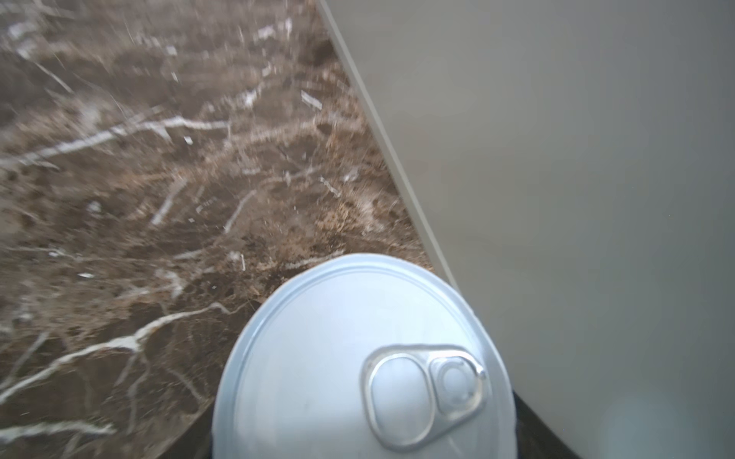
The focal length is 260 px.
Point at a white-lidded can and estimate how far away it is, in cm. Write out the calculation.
Position in the image: (362, 358)
Edges: (229, 356), (500, 356)
Size in the image = 500 − 229 = 271 px
True size ≈ 7.9 cm
Distance = focal length × true size / size in the image = 260 × 7.9 / 271 = 7.6 cm
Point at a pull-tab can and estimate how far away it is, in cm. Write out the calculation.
Position in the image: (338, 378)
Edges: (229, 356), (500, 356)
Size in the image = 500 − 229 = 271 px
True size ≈ 7.9 cm
Distance = focal length × true size / size in the image = 260 × 7.9 / 271 = 7.6 cm
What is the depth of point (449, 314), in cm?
8.2
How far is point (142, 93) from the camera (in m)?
0.238
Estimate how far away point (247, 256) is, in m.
0.203
